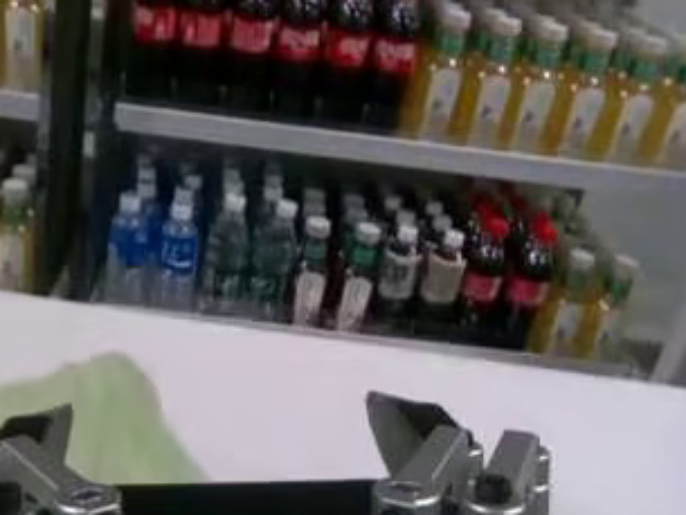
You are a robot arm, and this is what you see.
- Say which is more distant from the camera: the surface at x=511, y=239 or the surface at x=66, y=284. Answer in a sentence.
- Comparing the surface at x=511, y=239 with the surface at x=66, y=284, the object at greater depth is the surface at x=511, y=239.
- Is the camera closer to the surface at x=408, y=43 than to the surface at x=606, y=320? Answer yes or no.
- yes
- Tell me: the surface at x=41, y=331 or the surface at x=673, y=79, which is nearer the camera? Answer in a sentence.
- Comparing the surface at x=41, y=331 and the surface at x=673, y=79, the smaller distance from the camera belongs to the surface at x=41, y=331.
- how far away is the surface at x=606, y=320 from the surface at x=66, y=284
Answer in a sentence.
- A string stretched from the surface at x=66, y=284 to the surface at x=606, y=320 would measure 87.3 cm.
- Say the depth of the surface at x=59, y=151. Answer in a sentence.
- Measured from the camera, the surface at x=59, y=151 is 99.0 cm away.
- What is the Euclidean distance between the surface at x=511, y=239 and the surface at x=673, y=79? Answer in a sentence.
- Between the surface at x=511, y=239 and the surface at x=673, y=79, the distance is 32.5 cm.
- Please estimate how far the surface at x=41, y=331 lies from the surface at x=59, y=151. Answer in a sentence.
- As the crow flies, the surface at x=41, y=331 to the surface at x=59, y=151 is 68.4 cm.
